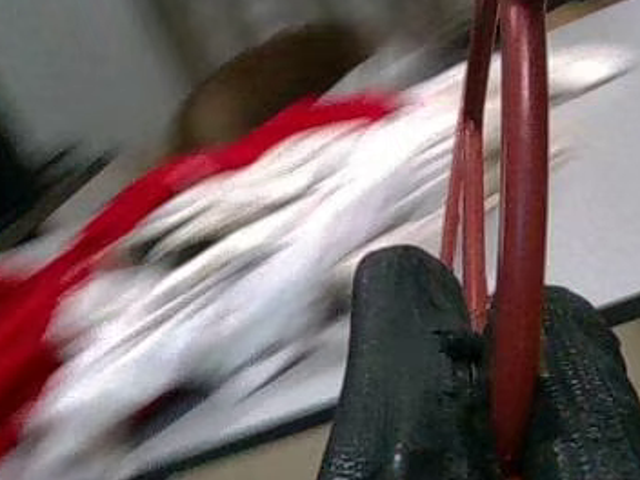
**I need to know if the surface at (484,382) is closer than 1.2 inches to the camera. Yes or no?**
No.

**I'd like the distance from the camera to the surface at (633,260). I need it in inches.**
15.3 inches.

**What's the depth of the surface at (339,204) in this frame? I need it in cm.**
46.7 centimeters.

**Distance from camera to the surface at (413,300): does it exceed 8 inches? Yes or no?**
No.

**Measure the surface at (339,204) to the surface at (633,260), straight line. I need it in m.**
0.182 meters.

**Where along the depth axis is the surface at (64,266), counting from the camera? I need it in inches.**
23.6 inches.

